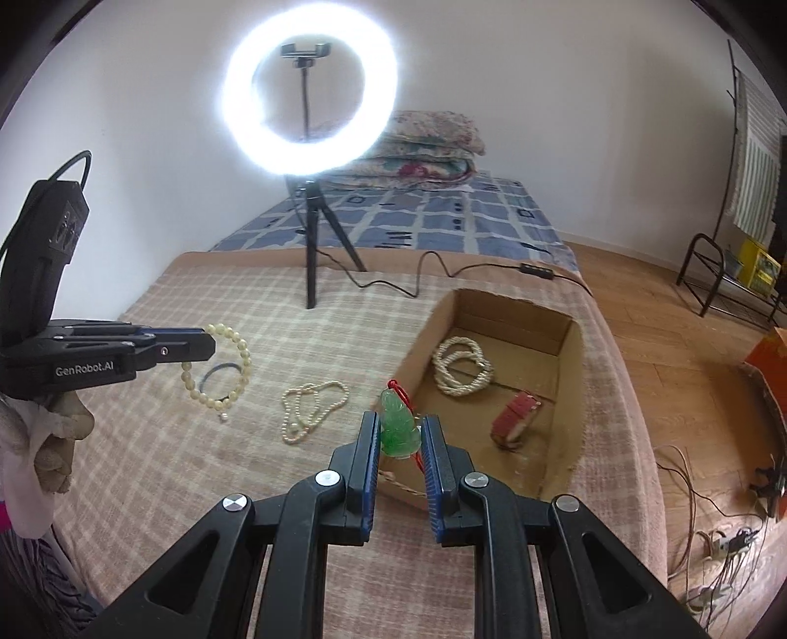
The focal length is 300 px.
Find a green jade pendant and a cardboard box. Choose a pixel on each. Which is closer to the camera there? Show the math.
Green jade pendant: pixel (400, 426), depth ~ 11.8 cm
Cardboard box: pixel (423, 339), depth ~ 32.2 cm
Comparison: 11.8 < 32.2
Closer: green jade pendant
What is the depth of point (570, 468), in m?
0.196
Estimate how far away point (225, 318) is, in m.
0.454
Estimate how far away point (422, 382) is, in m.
0.340
